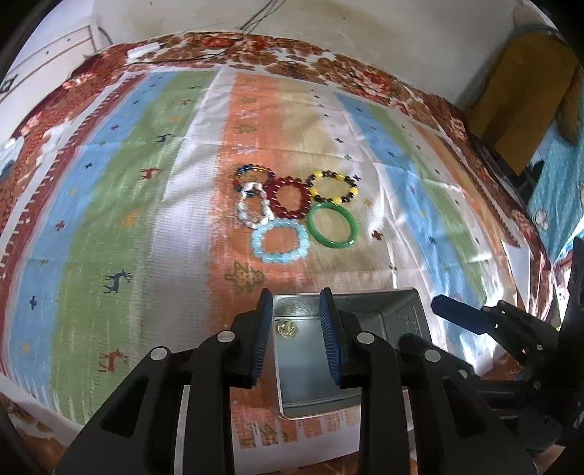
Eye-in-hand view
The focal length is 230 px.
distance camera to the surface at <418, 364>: 6 cm
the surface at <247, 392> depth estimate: 16 cm
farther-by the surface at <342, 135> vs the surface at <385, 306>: 24 cm
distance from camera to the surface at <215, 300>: 20 cm
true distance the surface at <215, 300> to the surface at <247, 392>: 9 cm
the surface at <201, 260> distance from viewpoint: 22 cm
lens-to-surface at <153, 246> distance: 21 cm
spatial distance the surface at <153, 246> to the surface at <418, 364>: 25 cm
